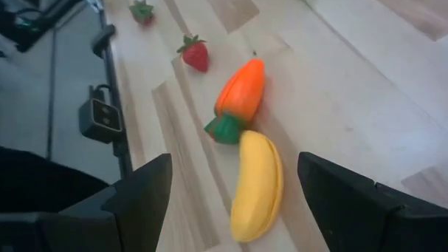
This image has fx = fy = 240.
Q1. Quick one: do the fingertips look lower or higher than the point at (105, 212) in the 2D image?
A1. Higher.

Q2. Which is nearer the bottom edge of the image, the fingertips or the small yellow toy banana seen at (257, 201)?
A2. The small yellow toy banana seen at (257, 201).

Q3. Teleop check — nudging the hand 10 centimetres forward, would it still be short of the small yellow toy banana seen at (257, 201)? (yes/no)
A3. No.

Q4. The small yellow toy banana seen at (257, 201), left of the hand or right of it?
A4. Right.

